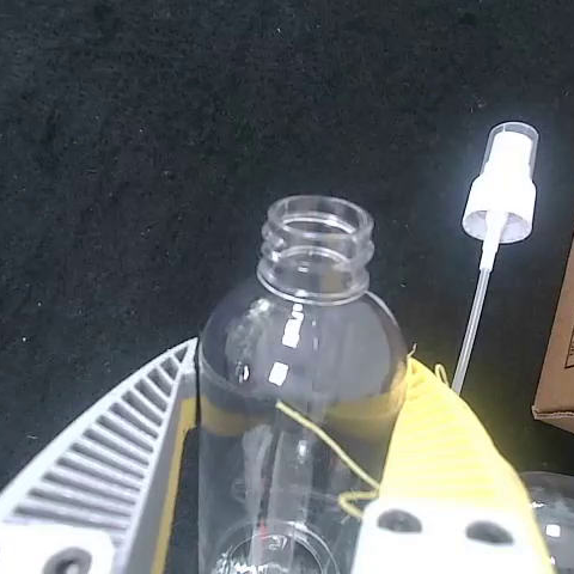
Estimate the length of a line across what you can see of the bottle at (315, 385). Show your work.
Real size ≈ 4.1 cm
Endpoints: (199, 385), (401, 385)
Apparent size = 401 - 199 = 202 px
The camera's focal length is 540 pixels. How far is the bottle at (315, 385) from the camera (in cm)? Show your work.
Depth = focal length · real size / apparent size = 540 · 4.1 / 202 = 11.0 cm
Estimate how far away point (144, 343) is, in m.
0.187
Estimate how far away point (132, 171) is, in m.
0.206
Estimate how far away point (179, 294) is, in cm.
19.3
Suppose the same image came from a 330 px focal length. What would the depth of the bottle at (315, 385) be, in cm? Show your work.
Depth = focal length · real size / apparent size = 330 · 4.1 / 202 = 6.7 cm
